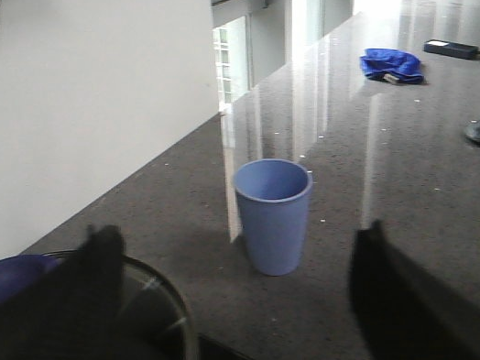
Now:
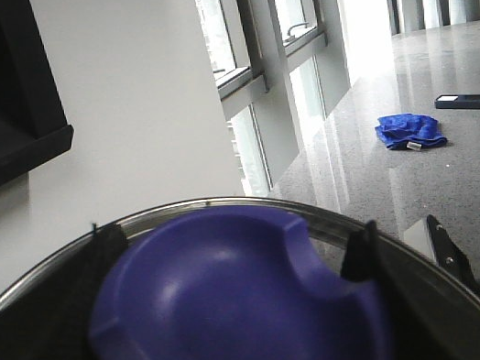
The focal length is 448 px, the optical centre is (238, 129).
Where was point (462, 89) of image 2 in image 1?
[457, 39]
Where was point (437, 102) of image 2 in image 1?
[425, 44]
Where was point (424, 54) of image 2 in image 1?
[431, 2]
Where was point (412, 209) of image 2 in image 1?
[372, 130]
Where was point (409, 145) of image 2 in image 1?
[386, 76]
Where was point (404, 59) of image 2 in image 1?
[411, 2]
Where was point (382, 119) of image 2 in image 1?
[369, 50]
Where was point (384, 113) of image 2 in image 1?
[374, 46]
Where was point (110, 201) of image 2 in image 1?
[80, 51]
